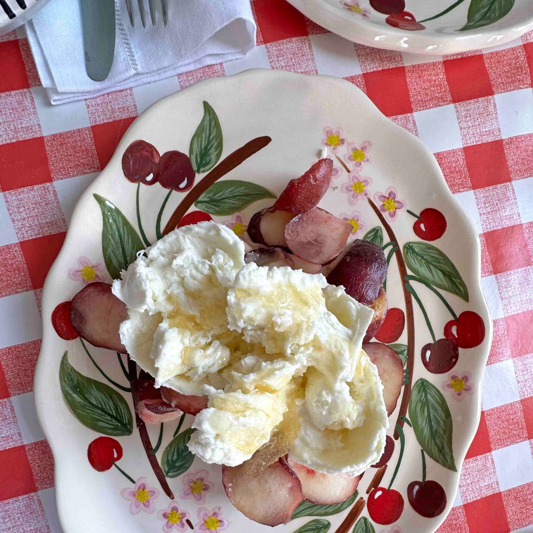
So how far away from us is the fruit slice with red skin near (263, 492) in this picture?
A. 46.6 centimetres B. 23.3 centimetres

A

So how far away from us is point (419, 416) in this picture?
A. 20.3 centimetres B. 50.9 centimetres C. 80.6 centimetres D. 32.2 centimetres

B

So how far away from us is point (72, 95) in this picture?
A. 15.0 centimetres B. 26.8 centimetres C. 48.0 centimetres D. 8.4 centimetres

C

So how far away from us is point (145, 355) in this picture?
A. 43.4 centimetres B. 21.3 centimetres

A

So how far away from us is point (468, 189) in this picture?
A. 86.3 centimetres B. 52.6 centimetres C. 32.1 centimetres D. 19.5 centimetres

B

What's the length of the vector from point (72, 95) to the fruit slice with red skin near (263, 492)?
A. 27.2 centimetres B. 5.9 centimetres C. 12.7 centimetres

A

